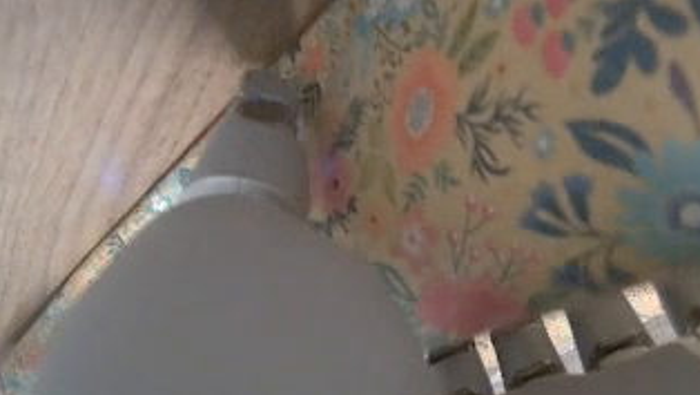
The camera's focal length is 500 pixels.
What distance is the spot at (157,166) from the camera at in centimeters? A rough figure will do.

roughly 20 cm

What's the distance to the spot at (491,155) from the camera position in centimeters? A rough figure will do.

roughly 9 cm

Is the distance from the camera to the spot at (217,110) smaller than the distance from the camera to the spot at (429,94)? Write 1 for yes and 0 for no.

0

